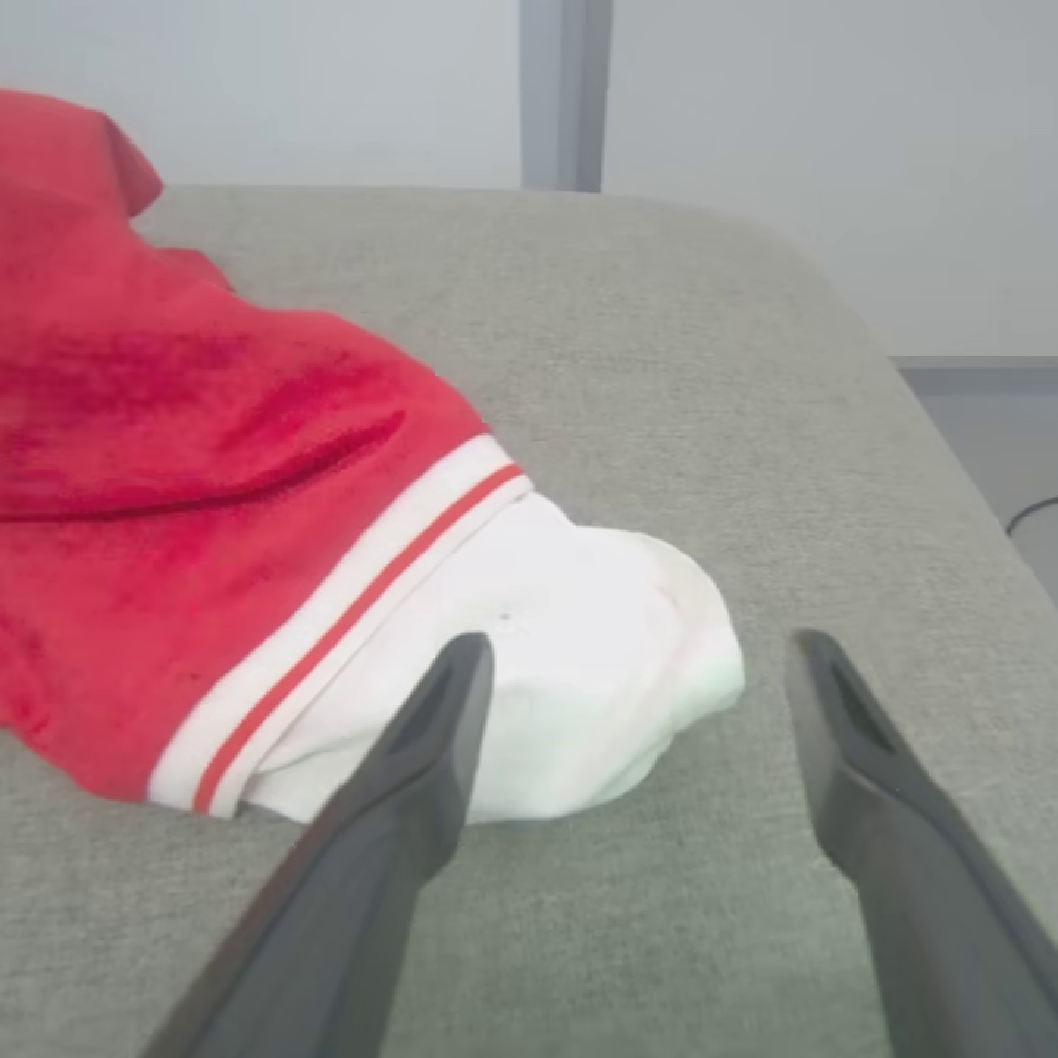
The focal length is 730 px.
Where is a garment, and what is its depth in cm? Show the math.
Location: (50, 412)
Endpoints: (7, 729), (322, 313)
Size in the image = sqrt((322 - 7)^2 + (729 - 313)^2) = 522 px
Actual size ≈ 11.9 cm
Depth = focal length * actual size / size in the image = 730 * 11.9 / 522 = 16.6 cm
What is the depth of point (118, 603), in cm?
16.2
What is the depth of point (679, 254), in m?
0.362
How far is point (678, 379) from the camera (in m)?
0.286
